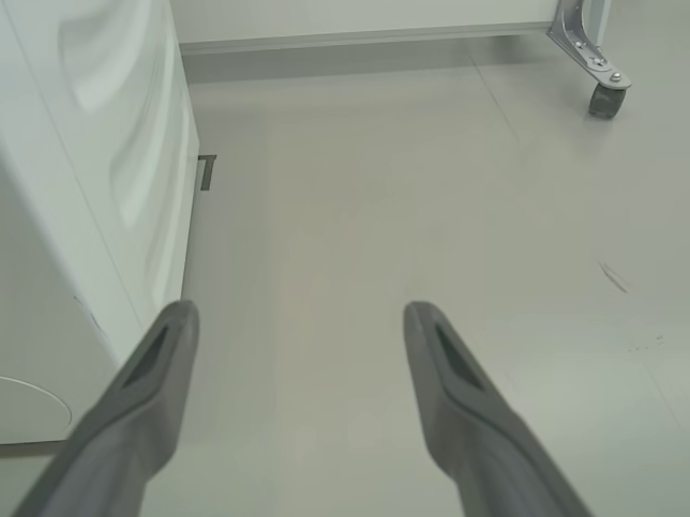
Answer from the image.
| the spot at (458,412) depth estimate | 8.2cm. |
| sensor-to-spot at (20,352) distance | 25.6cm. |
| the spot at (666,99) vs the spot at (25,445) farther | The spot at (666,99). |
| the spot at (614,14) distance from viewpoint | 98.3cm. |
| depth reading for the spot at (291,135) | 67.8cm. |
